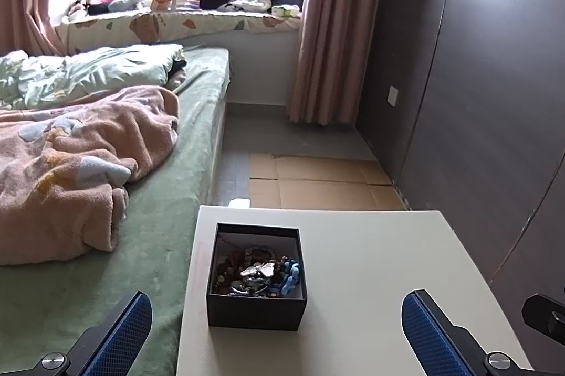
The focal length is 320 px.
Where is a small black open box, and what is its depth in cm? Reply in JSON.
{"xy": [256, 311], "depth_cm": 32.3}
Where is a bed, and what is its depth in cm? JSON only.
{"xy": [27, 304], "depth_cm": 31.0}
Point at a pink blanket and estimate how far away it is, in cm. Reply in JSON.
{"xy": [9, 172], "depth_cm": 39.0}
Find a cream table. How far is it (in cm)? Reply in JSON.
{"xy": [356, 339], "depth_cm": 34.3}
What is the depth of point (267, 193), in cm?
134.7
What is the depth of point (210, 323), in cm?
33.6
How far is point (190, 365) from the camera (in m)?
0.30
